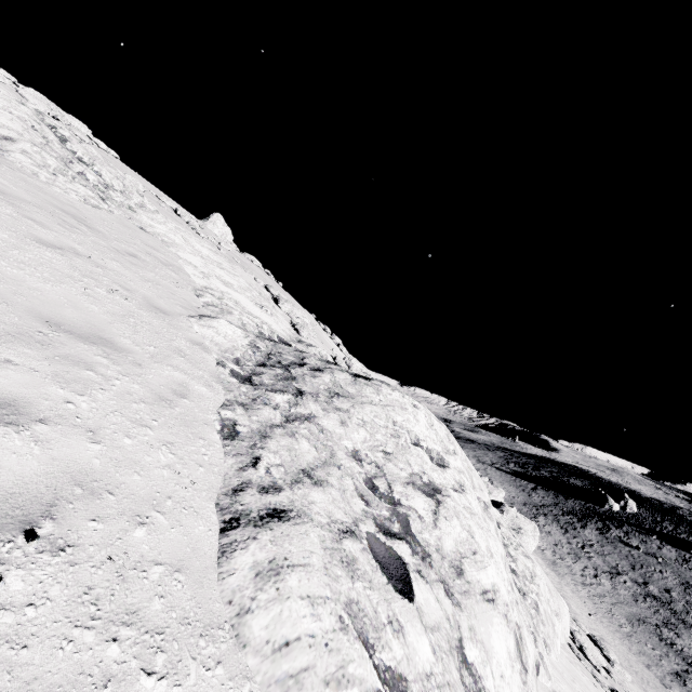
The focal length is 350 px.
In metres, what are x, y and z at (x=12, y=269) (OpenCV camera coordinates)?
(-5.07, -1.16, 5.26)

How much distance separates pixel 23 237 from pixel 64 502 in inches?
233

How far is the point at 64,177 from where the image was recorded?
36.1 feet

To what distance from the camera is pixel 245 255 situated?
99.9 feet

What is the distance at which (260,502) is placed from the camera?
4.33 m

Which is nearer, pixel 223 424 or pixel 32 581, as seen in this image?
pixel 32 581

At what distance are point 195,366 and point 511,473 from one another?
72328 mm

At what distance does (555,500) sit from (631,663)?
3881 centimetres

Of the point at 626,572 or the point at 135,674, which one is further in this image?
the point at 626,572

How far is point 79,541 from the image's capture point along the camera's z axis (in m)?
2.75

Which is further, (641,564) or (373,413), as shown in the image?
(641,564)

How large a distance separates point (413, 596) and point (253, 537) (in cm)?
246

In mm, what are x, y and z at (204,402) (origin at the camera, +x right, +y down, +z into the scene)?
(-2311, 930, 5668)

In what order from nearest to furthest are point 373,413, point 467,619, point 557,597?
1. point 467,619
2. point 373,413
3. point 557,597

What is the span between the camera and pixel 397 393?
9.39 m

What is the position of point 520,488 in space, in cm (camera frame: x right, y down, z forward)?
(2945, 2398, 5834)

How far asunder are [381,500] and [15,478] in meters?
5.03

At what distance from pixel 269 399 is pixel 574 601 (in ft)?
111

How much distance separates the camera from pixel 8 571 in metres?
2.31

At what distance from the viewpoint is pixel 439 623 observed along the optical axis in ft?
15.8

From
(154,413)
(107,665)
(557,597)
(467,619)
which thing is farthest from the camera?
(557,597)

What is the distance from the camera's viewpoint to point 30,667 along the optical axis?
6.69ft

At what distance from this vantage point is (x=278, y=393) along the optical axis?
7.00m
